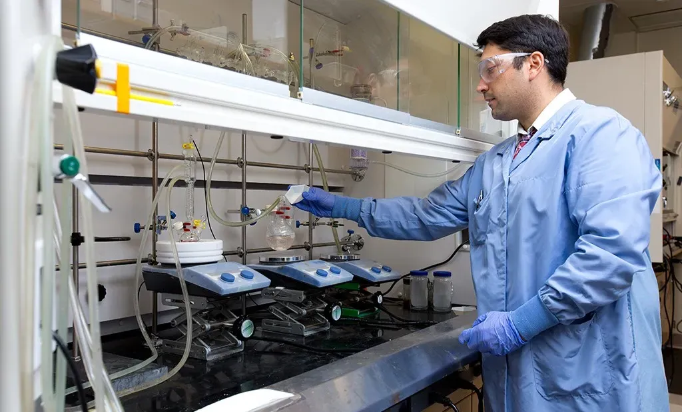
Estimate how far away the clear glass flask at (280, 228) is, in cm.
208.4
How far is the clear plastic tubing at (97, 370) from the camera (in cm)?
58.7
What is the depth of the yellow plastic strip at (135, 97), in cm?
77.6
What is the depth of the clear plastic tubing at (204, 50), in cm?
119.2
